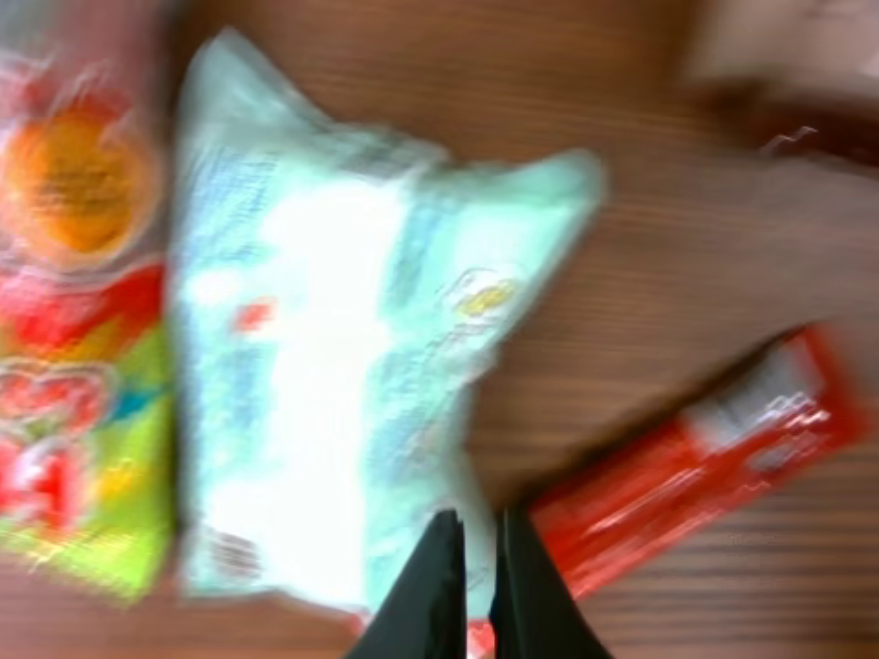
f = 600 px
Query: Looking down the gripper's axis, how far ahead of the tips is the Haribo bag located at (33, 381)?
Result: Around 0.9 in forward.
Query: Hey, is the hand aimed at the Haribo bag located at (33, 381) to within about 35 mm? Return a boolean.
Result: false
